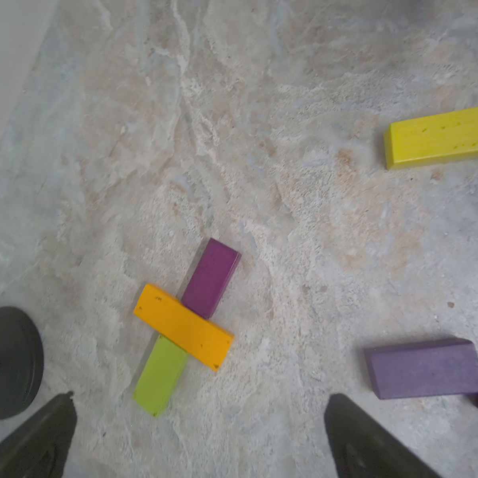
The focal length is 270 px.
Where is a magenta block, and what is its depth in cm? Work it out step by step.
Position in the image: (211, 278)
Opposite edges: (194, 312), (226, 245)
Span in the image = √((226 − 194)² + (312 − 245)²) = 74 px
Physical span ≈ 5.9 cm
Distance = focal length × physical span / span in the image = 270 × 5.9 / 74 = 21.5 cm
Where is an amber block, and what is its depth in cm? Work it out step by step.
Position in the image: (183, 326)
Opposite edges: (139, 299), (226, 354)
Span in the image = √((226 − 139)² + (354 − 299)²) = 103 px
Physical span ≈ 8.8 cm
Distance = focal length × physical span / span in the image = 270 × 8.8 / 103 = 23.1 cm
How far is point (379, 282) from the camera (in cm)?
19.9
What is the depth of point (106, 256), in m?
0.27
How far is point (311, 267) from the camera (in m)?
0.21
